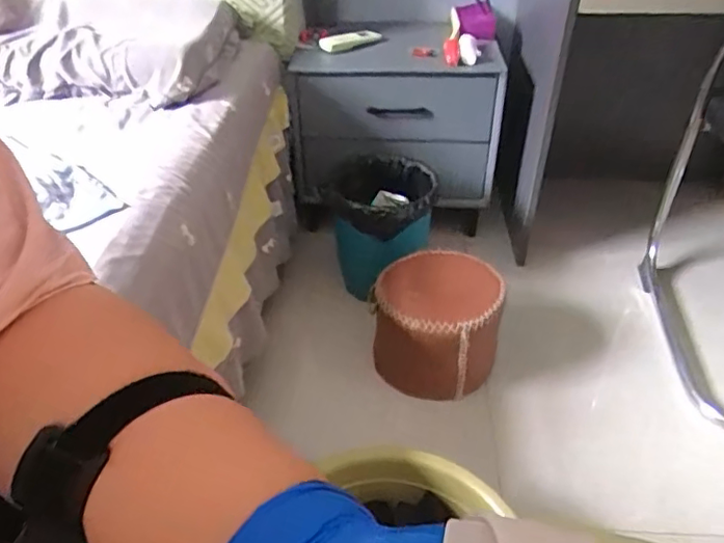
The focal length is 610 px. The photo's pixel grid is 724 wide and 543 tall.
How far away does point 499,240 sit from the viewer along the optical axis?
4.886ft

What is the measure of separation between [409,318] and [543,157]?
1.688 feet

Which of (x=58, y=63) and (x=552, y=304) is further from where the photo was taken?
(x=552, y=304)

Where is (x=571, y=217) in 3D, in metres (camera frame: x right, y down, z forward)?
(0.540, -0.139, 1.590)

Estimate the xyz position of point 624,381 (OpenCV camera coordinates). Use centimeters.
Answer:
(55.7, 23.4, 130.2)

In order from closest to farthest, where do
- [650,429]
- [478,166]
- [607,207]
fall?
[650,429] < [478,166] < [607,207]

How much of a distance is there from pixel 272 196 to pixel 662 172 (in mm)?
960

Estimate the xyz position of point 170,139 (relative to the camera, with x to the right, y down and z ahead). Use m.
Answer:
(-0.306, -0.211, 0.982)

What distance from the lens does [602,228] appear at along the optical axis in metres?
1.570

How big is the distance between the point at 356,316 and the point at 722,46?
879 mm

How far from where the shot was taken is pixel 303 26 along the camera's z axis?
128.6 centimetres

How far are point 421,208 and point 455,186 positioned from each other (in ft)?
1.029

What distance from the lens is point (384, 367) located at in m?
1.151

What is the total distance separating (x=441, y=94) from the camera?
1.223 metres

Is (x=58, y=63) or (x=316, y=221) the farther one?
(x=316, y=221)

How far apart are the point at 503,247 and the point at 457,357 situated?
51.1 cm

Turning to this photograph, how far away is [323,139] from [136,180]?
0.514 m

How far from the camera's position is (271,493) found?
23.2 cm

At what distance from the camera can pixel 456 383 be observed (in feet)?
3.612

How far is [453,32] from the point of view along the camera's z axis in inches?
49.18

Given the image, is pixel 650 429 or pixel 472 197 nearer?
pixel 650 429

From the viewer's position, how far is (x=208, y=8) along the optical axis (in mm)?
1135

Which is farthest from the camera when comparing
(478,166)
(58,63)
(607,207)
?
(607,207)
